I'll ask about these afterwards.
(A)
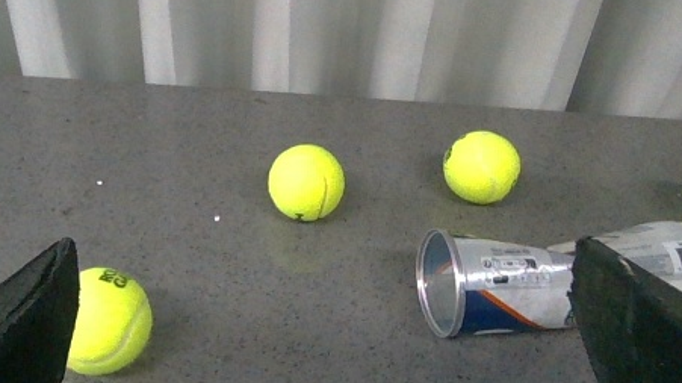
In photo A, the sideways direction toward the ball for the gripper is left.
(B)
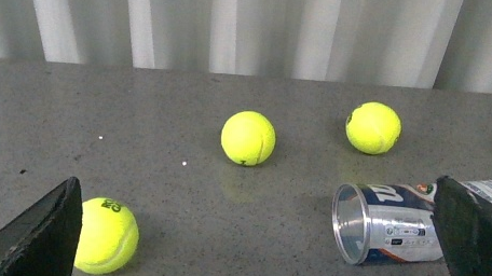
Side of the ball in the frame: left.
